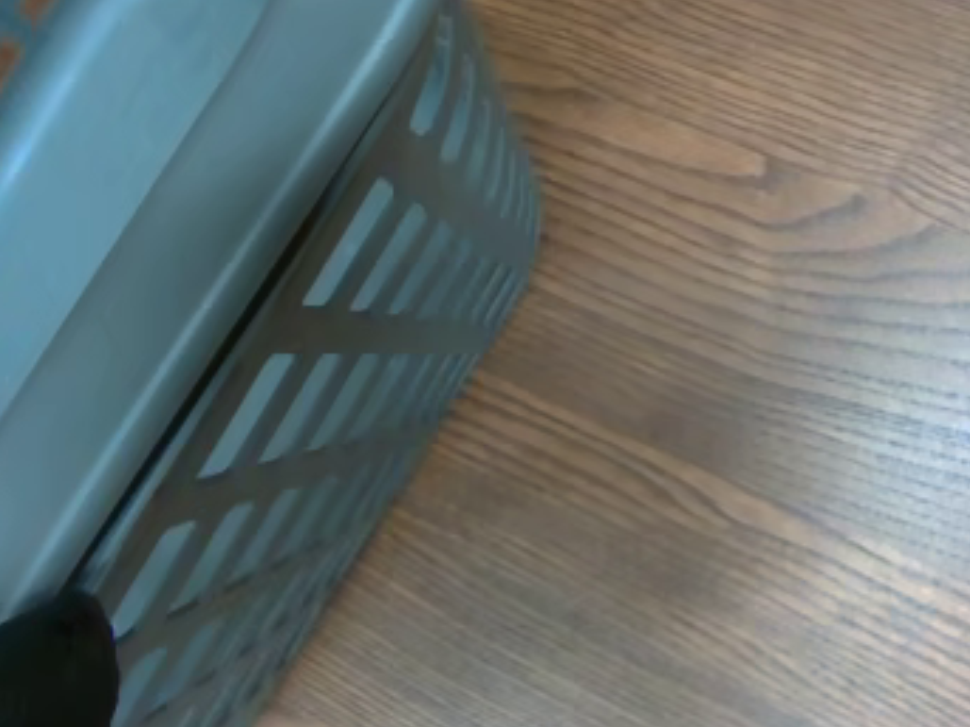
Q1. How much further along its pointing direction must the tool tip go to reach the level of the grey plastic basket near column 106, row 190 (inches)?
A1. 12.1 inches from the fingertips.

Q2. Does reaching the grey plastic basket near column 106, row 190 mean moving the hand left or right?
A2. Left.

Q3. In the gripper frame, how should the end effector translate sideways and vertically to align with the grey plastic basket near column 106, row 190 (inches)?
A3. Move 8.0 inches left and 2.0 inches down.

